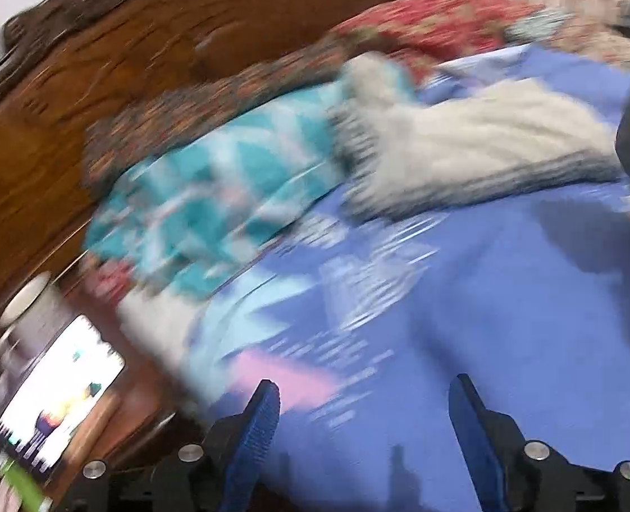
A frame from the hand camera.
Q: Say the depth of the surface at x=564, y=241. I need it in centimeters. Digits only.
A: 29.8
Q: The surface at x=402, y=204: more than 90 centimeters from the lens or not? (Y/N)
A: N
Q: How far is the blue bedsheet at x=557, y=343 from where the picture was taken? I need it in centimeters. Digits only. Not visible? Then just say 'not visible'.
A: 21.1
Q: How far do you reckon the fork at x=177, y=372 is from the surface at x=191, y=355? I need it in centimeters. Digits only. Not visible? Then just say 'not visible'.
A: not visible
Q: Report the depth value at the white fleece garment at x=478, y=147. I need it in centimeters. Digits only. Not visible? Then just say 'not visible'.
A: 39.9
